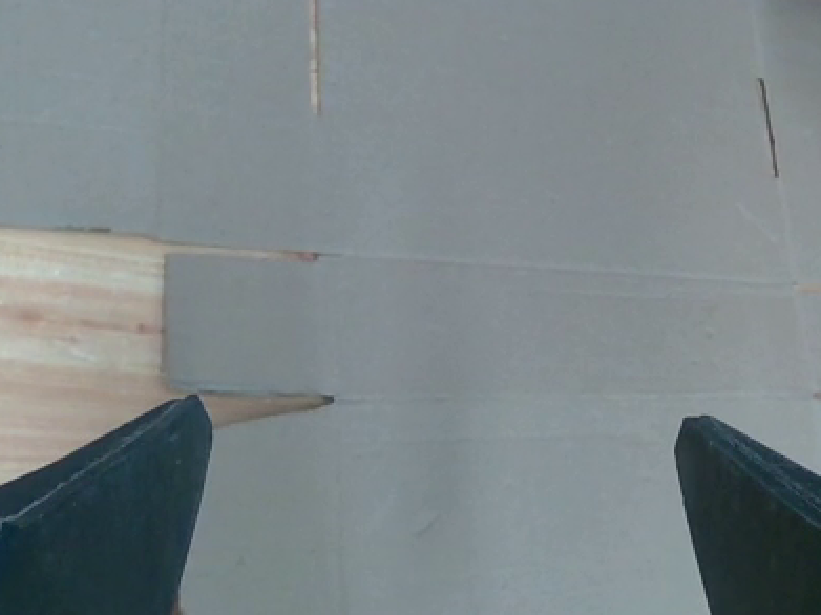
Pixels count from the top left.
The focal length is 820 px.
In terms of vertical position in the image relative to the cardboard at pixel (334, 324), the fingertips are further down.
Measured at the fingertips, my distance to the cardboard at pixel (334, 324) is 0.182m.
